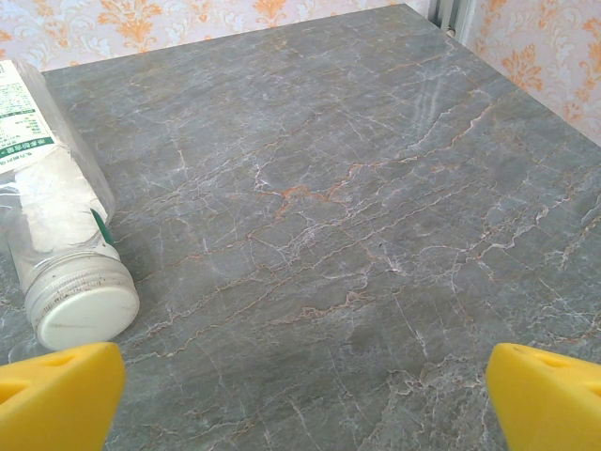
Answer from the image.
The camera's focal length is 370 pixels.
Say the depth of the spot at pixel [506, 286]. Tell me briefly. It's 17.9 centimeters away.
Estimate the true distance between the spot at pixel [231, 113] and the spot at pixel [506, 286]. Tell me briefly. Estimated: 23.1 centimeters.
Along the viewing direction, how far away is the spot at pixel [112, 248]? Tell me briefly. Close to 17.1 centimeters.
Checking: how far is the spot at pixel [539, 41] from the spot at pixel [120, 157]? Tell me briefly. That's roughly 37.7 centimeters.
Measure the spot at pixel [112, 248] to the spot at pixel [560, 427], straight line. Tell me briefly. Looks like 17.4 centimeters.
The spot at pixel [224, 273] or the spot at pixel [539, 41]: which one is nearer the camera? Tell me briefly. The spot at pixel [224, 273] is nearer.
What distance is the spot at pixel [560, 427] from the camera at? Tell me briefly. Around 6.9 centimeters.
